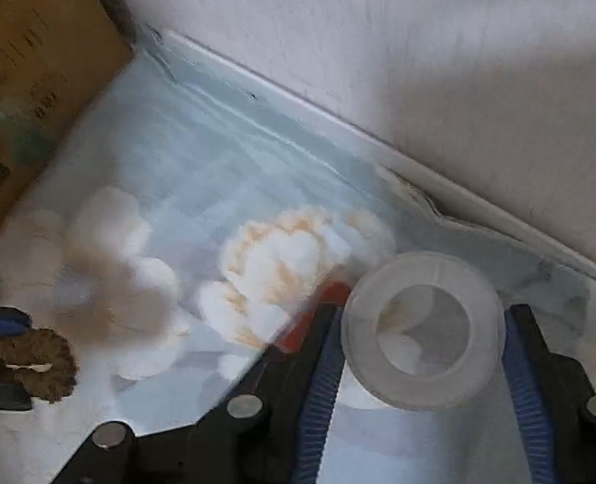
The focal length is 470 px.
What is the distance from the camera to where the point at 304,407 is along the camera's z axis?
0.083 m

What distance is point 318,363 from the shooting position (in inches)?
3.77

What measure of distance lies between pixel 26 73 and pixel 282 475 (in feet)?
0.782

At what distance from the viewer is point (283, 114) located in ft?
0.775

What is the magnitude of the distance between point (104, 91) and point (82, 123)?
24 millimetres

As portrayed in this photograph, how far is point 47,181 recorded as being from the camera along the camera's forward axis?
25.6cm

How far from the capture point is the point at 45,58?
0.218 meters

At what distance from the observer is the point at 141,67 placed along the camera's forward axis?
271 millimetres

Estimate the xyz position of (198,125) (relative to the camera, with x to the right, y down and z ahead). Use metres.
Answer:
(-0.056, -0.061, 0.246)

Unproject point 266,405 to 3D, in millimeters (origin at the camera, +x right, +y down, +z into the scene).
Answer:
(-7, 29, 81)

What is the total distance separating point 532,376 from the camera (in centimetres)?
8.1

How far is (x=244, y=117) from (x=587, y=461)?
0.221 metres

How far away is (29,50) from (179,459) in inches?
8.87

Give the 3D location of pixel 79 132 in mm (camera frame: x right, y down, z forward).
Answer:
(-139, -61, 262)

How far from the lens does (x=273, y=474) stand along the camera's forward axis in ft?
0.231

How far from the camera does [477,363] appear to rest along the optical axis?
0.128 meters
